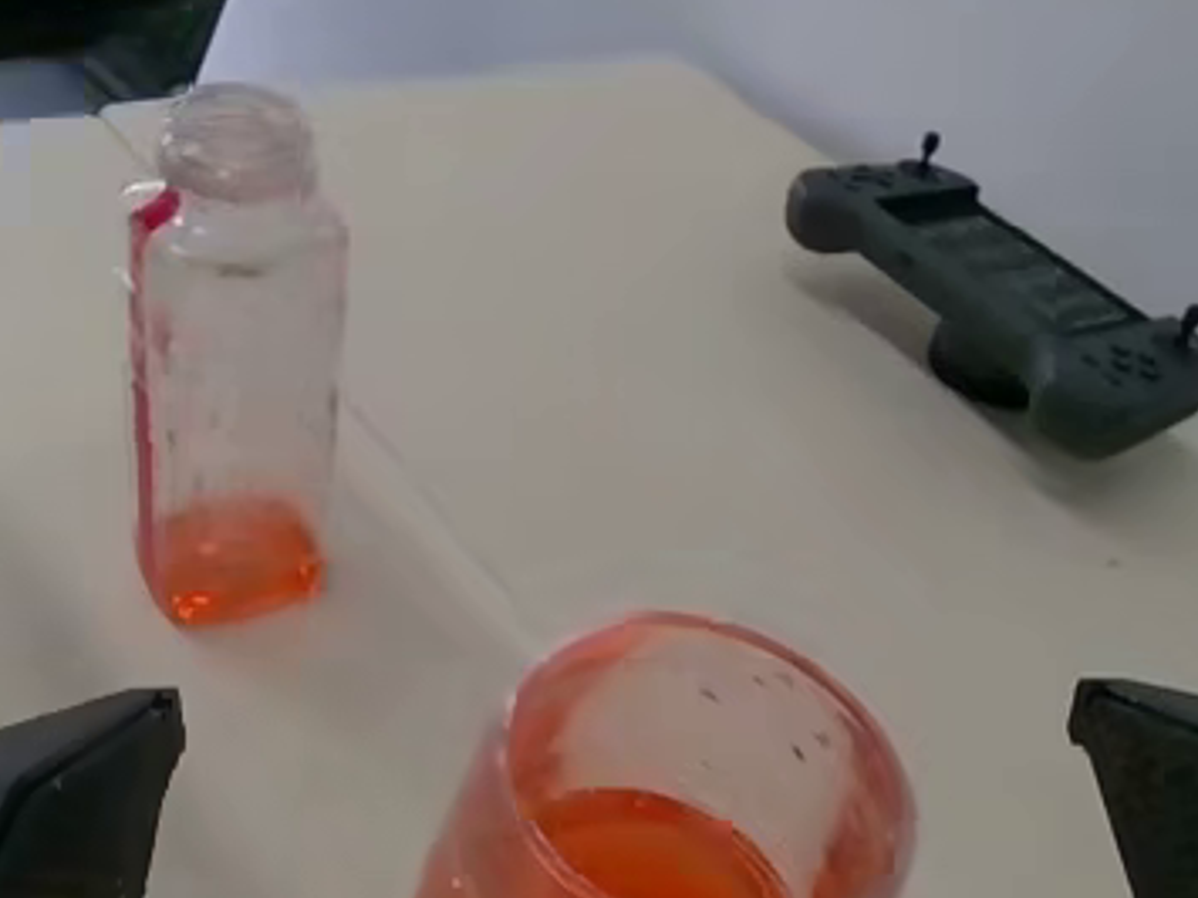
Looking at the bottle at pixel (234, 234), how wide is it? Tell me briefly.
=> Looks like 55 mm.
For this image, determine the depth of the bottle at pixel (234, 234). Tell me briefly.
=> Around 327 mm.
